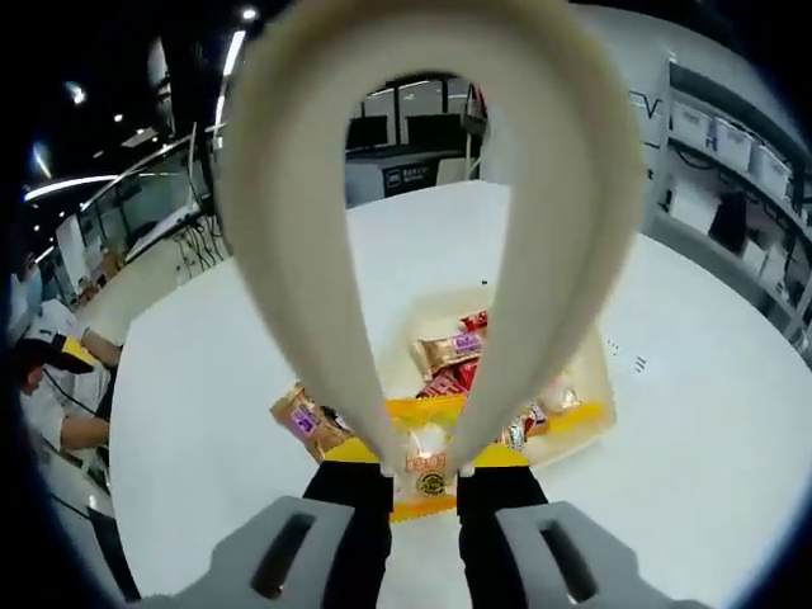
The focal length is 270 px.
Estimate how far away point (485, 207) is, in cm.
64.1
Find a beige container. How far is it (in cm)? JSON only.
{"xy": [433, 317], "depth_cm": 28.1}
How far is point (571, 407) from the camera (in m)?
0.177
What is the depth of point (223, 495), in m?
0.139
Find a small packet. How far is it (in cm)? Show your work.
Position in the image: (438, 354)
Opposite edges: (416, 363), (479, 333)
Size in pixels = √((479 - 416)² + (363 - 333)²) = 70 px
Real size ≈ 6.4 cm
Distance from the camera = focal length · real size / size in pixels = 270 · 6.4 / 70 = 24.7 cm
